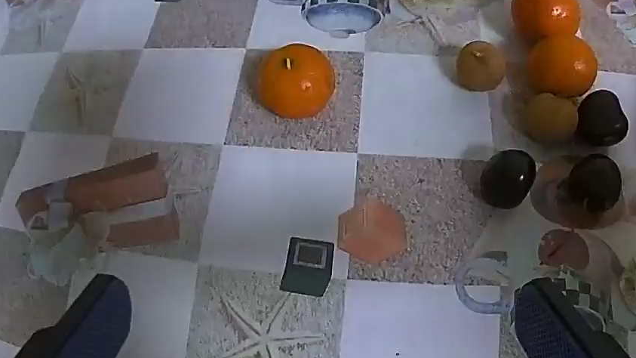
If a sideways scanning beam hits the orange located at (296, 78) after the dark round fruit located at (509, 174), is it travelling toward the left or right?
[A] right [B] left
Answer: B
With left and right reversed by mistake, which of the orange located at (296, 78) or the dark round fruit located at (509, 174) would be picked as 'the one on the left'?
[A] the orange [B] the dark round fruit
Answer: B
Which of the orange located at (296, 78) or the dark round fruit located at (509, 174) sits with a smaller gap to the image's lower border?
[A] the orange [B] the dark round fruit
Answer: B
